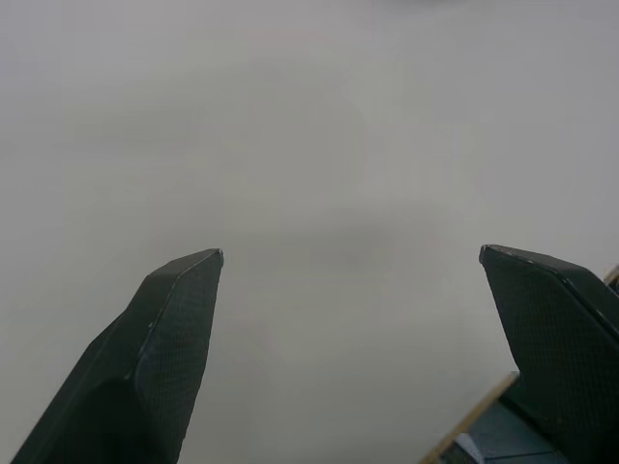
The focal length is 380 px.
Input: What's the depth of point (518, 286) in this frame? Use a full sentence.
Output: From where the picture was taken, point (518, 286) is about 8.1 cm away.
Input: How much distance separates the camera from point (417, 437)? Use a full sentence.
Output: The range from the camera to point (417, 437) is 9.8 cm.
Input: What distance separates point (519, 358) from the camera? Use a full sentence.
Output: The distance from the camera to point (519, 358) is 8.0 cm.
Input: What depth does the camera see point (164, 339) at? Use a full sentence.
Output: The range from the camera to point (164, 339) is 6.5 cm.
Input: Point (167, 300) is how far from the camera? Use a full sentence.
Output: Measured from the camera, point (167, 300) is 6.7 cm away.
